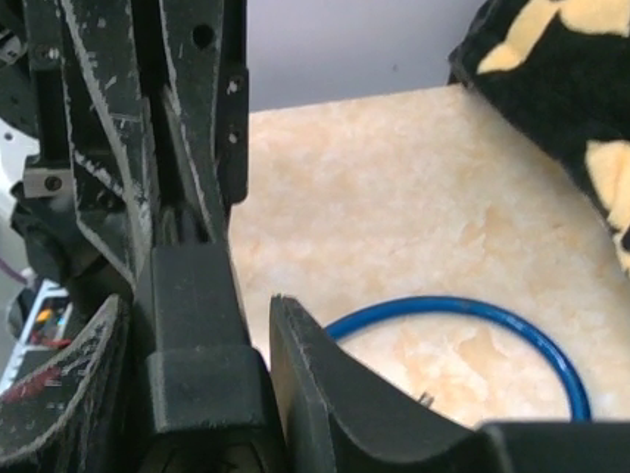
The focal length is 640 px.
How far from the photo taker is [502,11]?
54.4 cm

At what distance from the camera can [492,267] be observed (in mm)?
514

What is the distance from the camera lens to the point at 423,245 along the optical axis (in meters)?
0.539

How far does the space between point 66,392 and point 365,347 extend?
40.6 centimetres

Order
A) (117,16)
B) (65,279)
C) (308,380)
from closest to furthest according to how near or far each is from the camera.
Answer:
(308,380) → (117,16) → (65,279)

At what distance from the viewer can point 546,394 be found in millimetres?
436

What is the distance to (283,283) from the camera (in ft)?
1.760

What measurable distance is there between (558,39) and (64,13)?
15.97 inches

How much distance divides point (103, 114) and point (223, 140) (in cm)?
4.6

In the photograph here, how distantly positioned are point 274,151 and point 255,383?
56.9 cm

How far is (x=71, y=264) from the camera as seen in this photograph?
45.4 cm

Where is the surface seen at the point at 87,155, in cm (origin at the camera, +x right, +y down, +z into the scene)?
(-6.7, -2.4, 18.2)

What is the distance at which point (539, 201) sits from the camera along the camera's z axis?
0.552 metres

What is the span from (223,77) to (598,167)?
319 mm

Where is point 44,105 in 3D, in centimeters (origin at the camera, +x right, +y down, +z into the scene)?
(-8.4, -4.1, 18.9)

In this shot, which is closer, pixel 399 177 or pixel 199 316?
pixel 199 316

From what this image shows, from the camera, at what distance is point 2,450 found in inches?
2.45

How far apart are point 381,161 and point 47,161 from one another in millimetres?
451

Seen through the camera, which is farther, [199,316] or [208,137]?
[208,137]

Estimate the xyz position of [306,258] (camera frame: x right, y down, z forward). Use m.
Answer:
(-0.009, 0.019, 0.552)

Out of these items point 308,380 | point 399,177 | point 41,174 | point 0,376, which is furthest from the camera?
point 399,177

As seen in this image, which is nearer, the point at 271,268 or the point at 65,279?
the point at 65,279

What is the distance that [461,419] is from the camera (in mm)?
432
